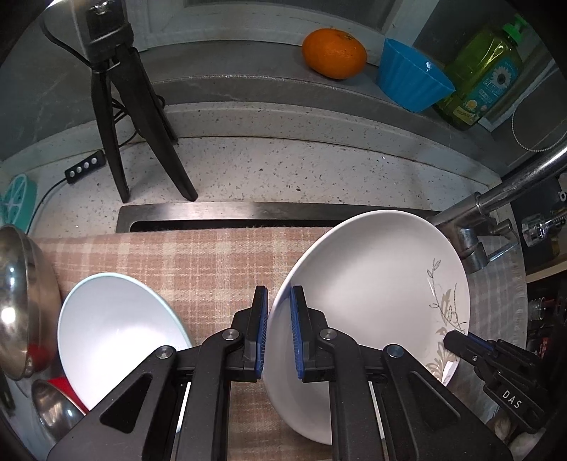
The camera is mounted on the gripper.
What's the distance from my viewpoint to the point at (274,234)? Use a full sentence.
The distance between the lens and the point at (274,234) is 190 mm.
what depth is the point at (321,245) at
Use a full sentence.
Looking through the camera, the point at (321,245) is about 129 mm away.
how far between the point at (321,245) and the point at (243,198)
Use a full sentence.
The point at (321,245) and the point at (243,198) are 128 mm apart.
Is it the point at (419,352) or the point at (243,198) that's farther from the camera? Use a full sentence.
Of the point at (419,352) and the point at (243,198), the one farther from the camera is the point at (243,198).
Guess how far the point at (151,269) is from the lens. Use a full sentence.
From the lens, the point at (151,269) is about 161 mm away.
